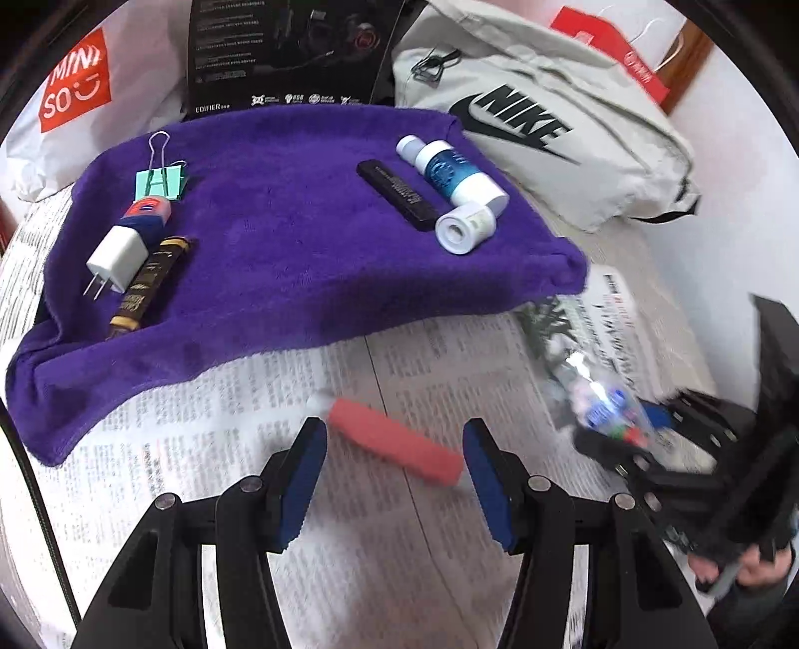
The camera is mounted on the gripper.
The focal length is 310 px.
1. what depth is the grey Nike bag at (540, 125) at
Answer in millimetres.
221
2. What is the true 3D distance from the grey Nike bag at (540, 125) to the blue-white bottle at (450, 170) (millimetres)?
138
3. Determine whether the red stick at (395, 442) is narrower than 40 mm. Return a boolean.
true
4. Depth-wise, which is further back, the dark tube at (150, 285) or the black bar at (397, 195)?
black bar
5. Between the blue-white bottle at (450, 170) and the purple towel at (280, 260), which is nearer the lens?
purple towel
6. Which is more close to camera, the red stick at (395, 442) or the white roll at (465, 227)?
red stick
